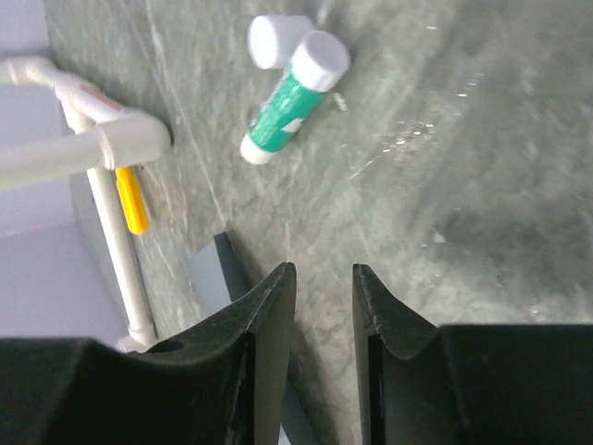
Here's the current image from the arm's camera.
Q1. Measure the spot at pixel (370, 275) to the spot at pixel (308, 173), straight line. Use inches. Reply in plain English.
A1. The vector from the spot at pixel (370, 275) to the spot at pixel (308, 173) has a length of 3 inches.

Q2. Please report the distance between the lens and the spot at pixel (487, 234). Use inches. Reply in plain English.
A2. The camera depth at the spot at pixel (487, 234) is 5 inches.

Q3. Which object lies further away from the lens, the spot at pixel (256, 156) or the spot at pixel (499, 405)? Reply in plain English.
A3. Between the spot at pixel (499, 405) and the spot at pixel (256, 156), the one that lies farther from the camera is the spot at pixel (256, 156).

Q4. If you measured straight from the spot at pixel (71, 98) to the spot at pixel (256, 156) with a ruler, what would you get? Use inches. Reply in plain English.
A4. The direct distance between the spot at pixel (71, 98) and the spot at pixel (256, 156) works out to 12 inches.

